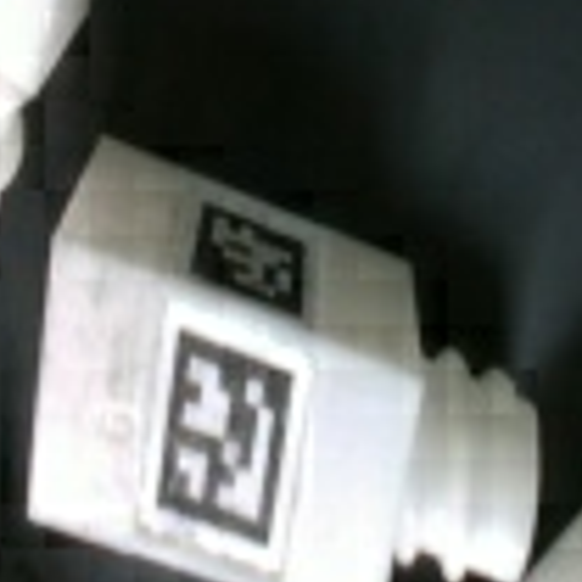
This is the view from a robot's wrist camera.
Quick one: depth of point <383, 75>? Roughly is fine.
It's about 0.17 m away.
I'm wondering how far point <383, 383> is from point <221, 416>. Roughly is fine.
Somewhere around 0.03 m.
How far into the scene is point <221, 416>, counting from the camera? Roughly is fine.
It's roughly 0.15 m from the lens.
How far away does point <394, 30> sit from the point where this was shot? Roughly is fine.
Roughly 0.17 m from the viewpoint.
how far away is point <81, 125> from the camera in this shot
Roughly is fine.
Roughly 0.17 m.
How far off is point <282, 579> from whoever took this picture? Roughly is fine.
I'd estimate 0.16 m.
